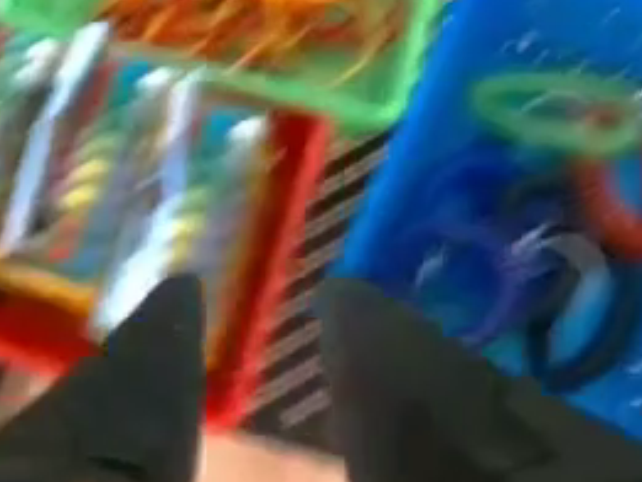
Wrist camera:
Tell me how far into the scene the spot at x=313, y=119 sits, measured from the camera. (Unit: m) 0.265 meters.
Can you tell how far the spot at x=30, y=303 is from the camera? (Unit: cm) 26.9 centimeters.
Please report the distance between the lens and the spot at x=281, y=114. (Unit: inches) 10.7 inches.
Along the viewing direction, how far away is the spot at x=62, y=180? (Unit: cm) 21.3 centimeters.
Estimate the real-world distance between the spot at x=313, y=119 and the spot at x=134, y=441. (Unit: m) 0.211 meters.
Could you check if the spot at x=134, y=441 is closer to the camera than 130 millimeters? Yes.
